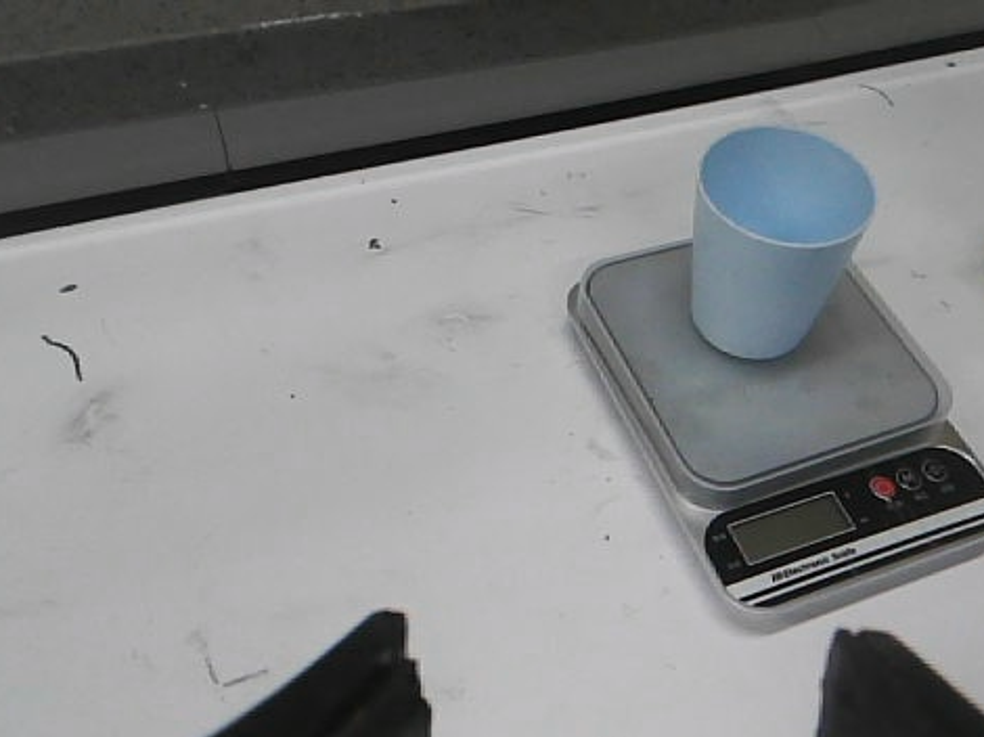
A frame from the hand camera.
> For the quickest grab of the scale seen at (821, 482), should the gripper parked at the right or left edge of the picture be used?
right
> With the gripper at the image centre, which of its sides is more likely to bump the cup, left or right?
right
